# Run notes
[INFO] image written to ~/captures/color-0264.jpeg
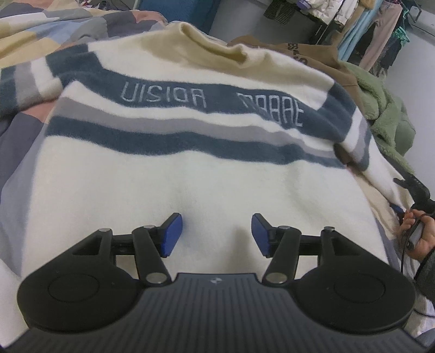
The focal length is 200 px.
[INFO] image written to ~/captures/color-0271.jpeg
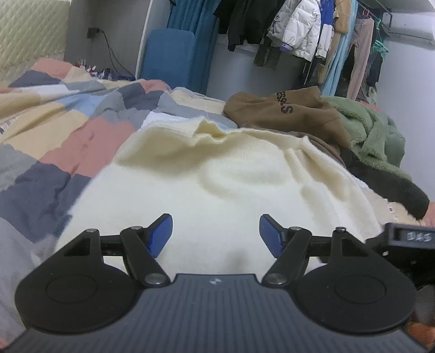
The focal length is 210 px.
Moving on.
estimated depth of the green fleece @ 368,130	69.4 centimeters
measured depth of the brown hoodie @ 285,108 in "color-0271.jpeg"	64.0 centimeters
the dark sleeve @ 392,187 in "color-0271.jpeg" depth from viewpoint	55.4 centimeters
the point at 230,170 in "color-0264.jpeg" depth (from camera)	23.0 centimeters
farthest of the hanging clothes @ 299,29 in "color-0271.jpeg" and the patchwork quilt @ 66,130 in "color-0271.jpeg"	The hanging clothes
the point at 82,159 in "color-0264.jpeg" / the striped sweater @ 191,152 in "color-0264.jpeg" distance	11.4 centimeters
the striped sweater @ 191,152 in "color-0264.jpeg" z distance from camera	21.8 centimeters
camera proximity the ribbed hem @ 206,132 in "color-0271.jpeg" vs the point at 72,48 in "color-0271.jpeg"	The ribbed hem @ 206,132 in "color-0271.jpeg"
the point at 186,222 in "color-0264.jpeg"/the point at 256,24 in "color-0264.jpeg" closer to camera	The point at 186,222 in "color-0264.jpeg"
